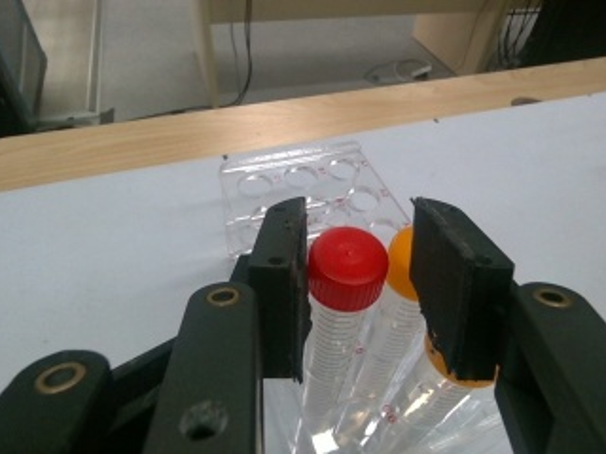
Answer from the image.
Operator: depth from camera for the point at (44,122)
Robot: Approx. 147.4 centimeters
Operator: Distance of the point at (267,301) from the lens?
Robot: Approx. 7.4 centimeters
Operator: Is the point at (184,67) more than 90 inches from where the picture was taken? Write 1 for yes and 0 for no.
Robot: 0
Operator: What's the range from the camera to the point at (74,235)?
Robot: Approx. 26.9 centimeters
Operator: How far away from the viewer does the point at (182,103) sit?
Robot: Approx. 163.1 centimeters
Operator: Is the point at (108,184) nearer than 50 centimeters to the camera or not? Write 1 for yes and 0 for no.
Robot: 1
